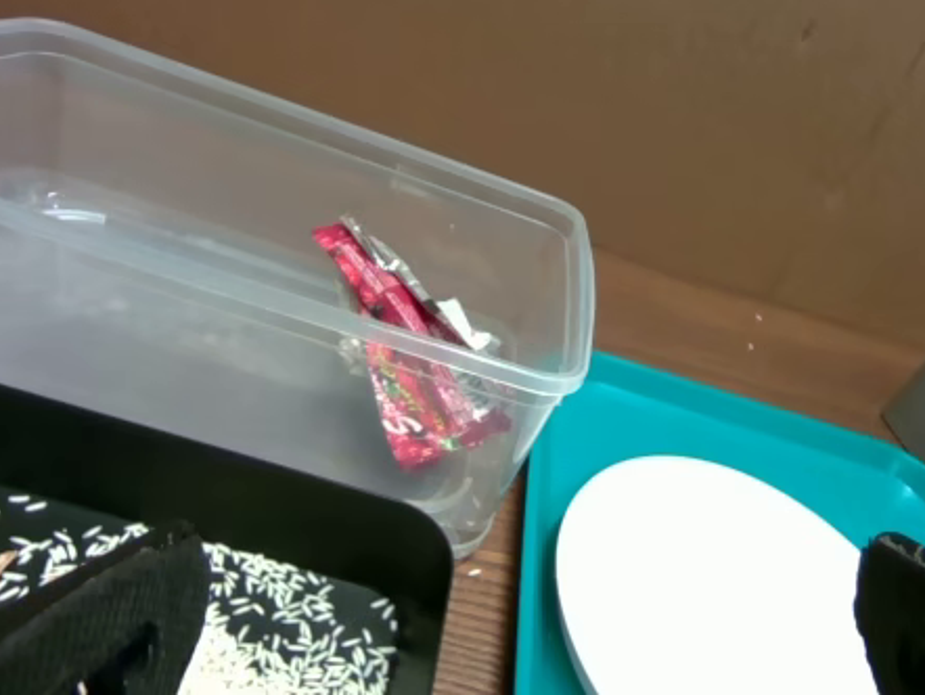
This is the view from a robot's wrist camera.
Horizontally, the red wrapper near 434,421 is offset from the gripper to the left.
